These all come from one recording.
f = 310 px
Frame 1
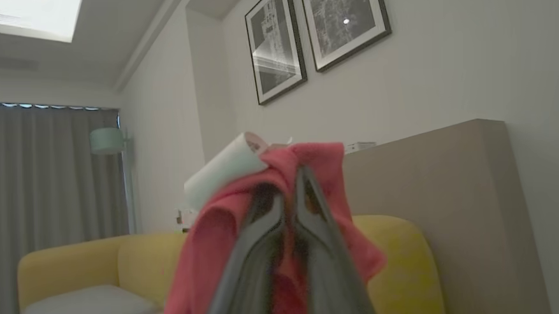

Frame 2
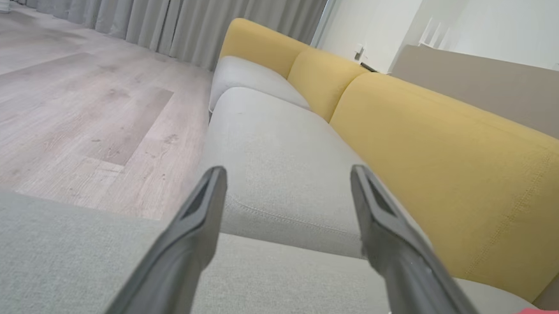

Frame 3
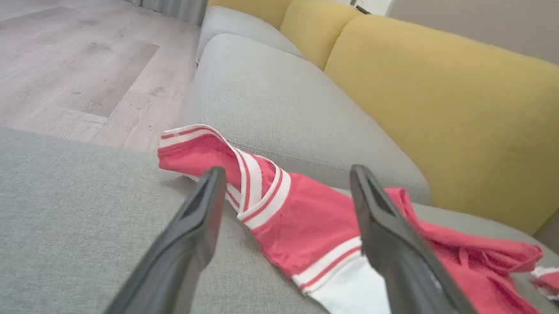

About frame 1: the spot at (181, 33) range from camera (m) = 2.23
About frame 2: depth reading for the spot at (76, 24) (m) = 3.05
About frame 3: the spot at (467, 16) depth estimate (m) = 1.22
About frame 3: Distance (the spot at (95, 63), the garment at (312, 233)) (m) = 1.58
